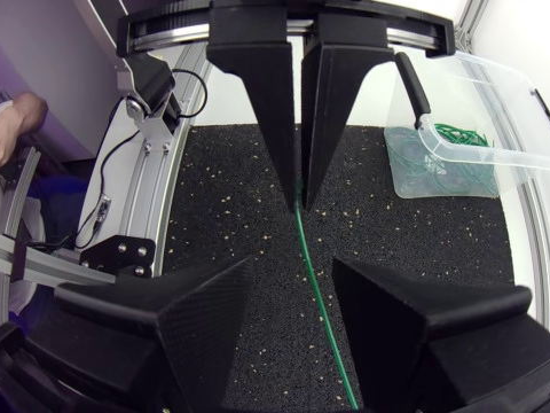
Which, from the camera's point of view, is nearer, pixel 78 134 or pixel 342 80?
pixel 342 80

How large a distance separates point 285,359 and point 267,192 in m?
0.24

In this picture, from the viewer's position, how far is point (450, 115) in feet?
1.24

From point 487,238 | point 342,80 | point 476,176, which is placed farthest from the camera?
point 487,238

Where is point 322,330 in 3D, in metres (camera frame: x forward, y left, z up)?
(0.317, -0.061, -0.167)

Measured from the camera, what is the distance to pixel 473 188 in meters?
0.33

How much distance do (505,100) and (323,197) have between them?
1.286 feet

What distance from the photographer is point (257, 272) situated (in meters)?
0.35

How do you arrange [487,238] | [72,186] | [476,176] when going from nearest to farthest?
[476,176] < [487,238] < [72,186]

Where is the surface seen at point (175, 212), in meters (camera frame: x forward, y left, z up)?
(0.396, 0.158, -0.011)

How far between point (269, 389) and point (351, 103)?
0.35m

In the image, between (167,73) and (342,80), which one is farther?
(167,73)

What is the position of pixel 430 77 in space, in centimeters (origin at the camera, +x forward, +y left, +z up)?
(31.0, -23.4, 19.6)

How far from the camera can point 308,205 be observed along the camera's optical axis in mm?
122

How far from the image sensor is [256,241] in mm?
370

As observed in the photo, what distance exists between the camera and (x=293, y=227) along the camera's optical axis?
37.3 centimetres

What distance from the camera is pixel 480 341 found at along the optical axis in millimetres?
37

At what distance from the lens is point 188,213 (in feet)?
1.29

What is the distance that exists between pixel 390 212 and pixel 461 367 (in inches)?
14.27

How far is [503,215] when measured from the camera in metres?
0.34

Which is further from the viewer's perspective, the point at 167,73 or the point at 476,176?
the point at 167,73

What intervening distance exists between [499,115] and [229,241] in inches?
21.24

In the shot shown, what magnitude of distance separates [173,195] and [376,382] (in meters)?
0.40
